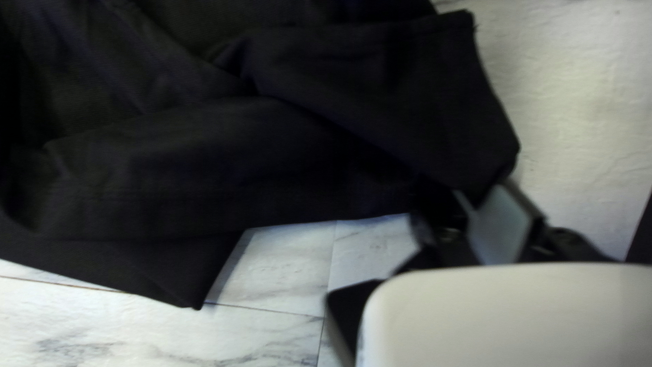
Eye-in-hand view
### How far is the t-shirt at 258,156 from me, looking through this camera? Don't use digits.
fifteen centimetres

### Find the distance between the surface at 188,182 and the camera. Don't use digits.
fifteen centimetres

### Could you work out the distance between the t-shirt at 258,156 and the surface at 550,29? Don't use digits.
fourteen centimetres

### the depth at the surface at 374,259? Don't use digits.
twenty centimetres

### Is the separation between the surface at 294,339 and the camera under 10 centimetres?
no

### Depth-wise, the surface at 550,29 or the surface at 299,285: which comes first?
the surface at 550,29

### Tell me the distance between the camera and the surface at 445,315. Don't use digits.
seven centimetres

